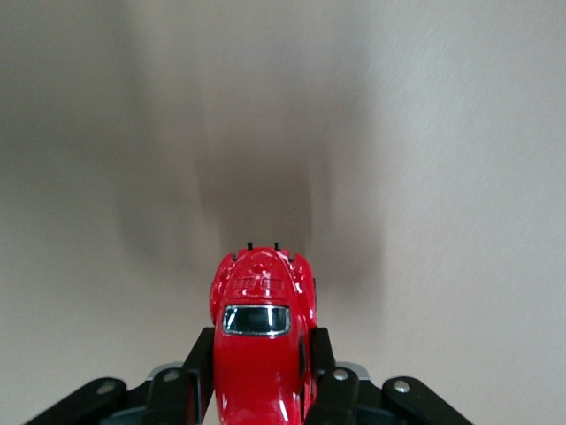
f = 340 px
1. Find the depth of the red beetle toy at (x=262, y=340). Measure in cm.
About 12.4 cm.
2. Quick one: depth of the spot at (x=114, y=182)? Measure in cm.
About 18.5 cm.
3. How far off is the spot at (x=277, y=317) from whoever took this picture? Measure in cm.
About 12.6 cm.
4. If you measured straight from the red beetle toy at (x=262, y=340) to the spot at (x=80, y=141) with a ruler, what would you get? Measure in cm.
About 14.3 cm.
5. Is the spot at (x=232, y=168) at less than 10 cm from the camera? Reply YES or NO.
NO.
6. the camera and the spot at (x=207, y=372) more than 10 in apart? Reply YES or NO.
NO.
